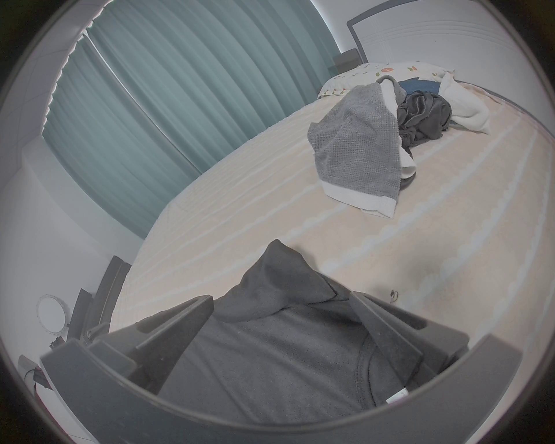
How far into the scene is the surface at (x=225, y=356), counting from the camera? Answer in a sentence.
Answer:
The camera is 15.0 centimetres from the surface at (x=225, y=356).
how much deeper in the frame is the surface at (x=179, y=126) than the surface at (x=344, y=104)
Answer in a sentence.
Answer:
The gap is 86.0 centimetres.
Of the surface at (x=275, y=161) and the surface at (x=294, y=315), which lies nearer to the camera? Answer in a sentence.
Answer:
The surface at (x=294, y=315) is nearer.
